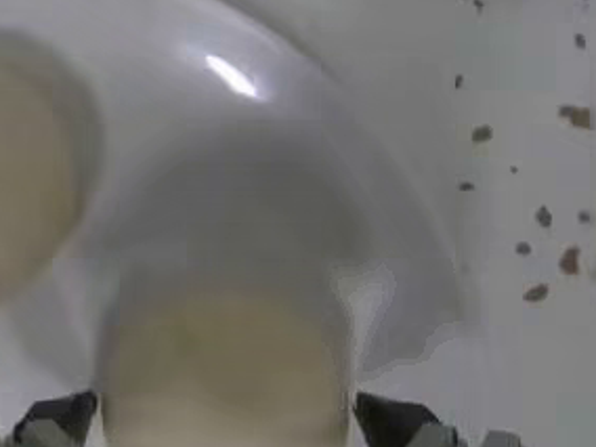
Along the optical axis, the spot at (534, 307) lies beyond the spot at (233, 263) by 4 cm.
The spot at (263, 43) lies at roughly 23 cm from the camera.
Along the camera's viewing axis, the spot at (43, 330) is 22 cm out.
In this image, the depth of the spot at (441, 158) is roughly 27 cm.
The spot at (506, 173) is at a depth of 28 cm.
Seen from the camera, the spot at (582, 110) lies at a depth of 29 cm.
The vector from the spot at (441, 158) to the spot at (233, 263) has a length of 9 cm.
